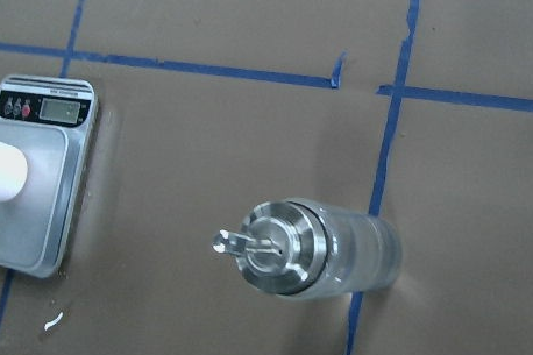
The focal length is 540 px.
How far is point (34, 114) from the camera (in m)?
0.59
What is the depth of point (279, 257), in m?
0.29
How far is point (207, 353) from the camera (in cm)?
48.5
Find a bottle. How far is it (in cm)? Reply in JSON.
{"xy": [299, 248], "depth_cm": 29.1}
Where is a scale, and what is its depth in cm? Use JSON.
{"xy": [43, 114], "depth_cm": 58.2}
